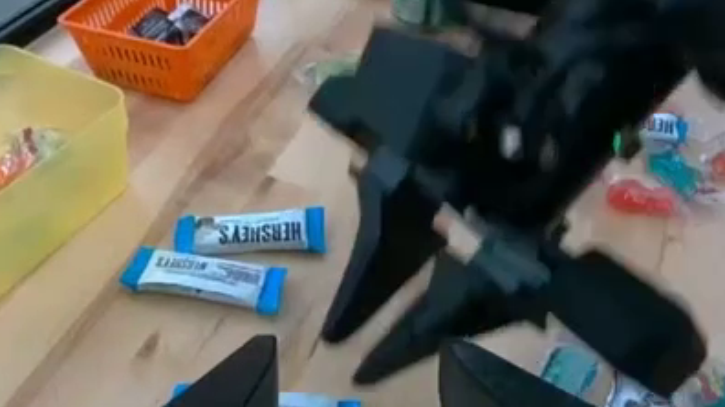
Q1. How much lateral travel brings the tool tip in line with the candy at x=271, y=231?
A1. About 33 millimeters to the left.

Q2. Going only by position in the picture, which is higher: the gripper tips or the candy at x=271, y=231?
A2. The candy at x=271, y=231 is higher in the picture.

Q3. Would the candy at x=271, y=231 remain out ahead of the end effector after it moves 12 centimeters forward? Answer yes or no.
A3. yes

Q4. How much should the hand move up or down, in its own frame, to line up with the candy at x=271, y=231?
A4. Move 54 millimeters down.

